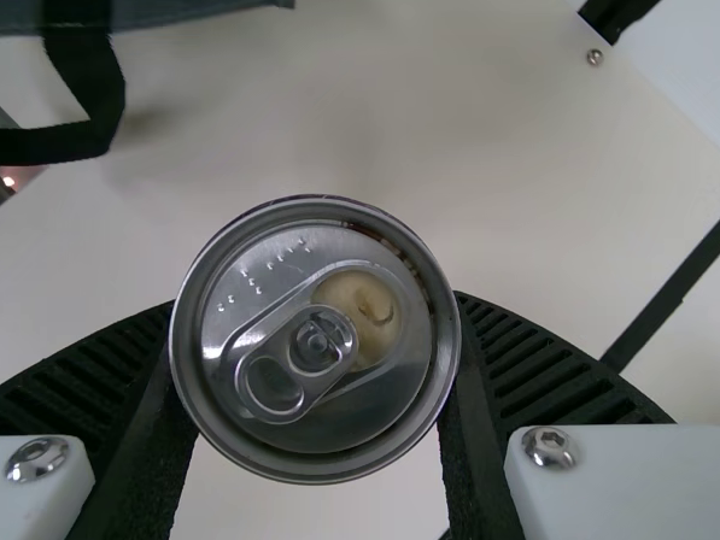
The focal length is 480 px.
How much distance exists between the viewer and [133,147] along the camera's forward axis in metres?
0.342

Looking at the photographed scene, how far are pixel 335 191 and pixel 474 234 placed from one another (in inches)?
4.26

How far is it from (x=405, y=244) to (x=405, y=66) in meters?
0.314

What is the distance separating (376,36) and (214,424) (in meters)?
0.352

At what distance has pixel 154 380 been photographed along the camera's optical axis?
0.283ft

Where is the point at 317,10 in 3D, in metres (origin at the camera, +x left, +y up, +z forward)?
(0.033, 0.201, 0.366)

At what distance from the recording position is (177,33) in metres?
0.354

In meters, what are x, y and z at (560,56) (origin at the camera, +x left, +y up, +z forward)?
(-0.160, 0.171, 0.378)

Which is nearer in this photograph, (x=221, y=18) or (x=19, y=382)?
(x=19, y=382)

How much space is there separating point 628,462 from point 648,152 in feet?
1.269

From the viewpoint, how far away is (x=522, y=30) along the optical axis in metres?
0.378

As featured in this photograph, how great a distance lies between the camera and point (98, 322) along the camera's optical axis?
32.6 centimetres

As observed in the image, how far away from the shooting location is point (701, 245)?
1.213 feet

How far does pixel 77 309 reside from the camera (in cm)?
32.6

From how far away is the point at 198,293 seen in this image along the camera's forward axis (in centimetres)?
9.1

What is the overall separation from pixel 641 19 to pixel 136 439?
424 millimetres

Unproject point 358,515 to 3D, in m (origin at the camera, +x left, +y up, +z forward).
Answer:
(0.001, -0.171, 0.325)

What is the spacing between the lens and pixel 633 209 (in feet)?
1.209

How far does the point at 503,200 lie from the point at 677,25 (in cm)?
16.8

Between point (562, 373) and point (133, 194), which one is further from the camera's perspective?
point (133, 194)

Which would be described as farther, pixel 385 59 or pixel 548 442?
pixel 385 59
